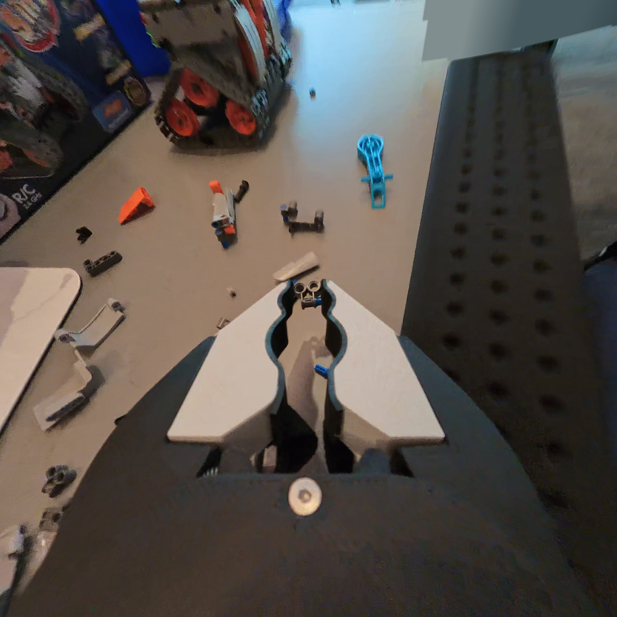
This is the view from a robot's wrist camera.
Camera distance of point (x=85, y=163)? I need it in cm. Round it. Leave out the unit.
35

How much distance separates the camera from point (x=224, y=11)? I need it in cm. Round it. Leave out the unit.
24

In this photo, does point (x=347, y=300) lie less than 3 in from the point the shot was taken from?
No.

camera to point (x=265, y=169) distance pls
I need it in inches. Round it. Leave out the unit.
11

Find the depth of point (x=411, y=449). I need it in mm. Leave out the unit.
60

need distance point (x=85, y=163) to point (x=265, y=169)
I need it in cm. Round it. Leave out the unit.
26

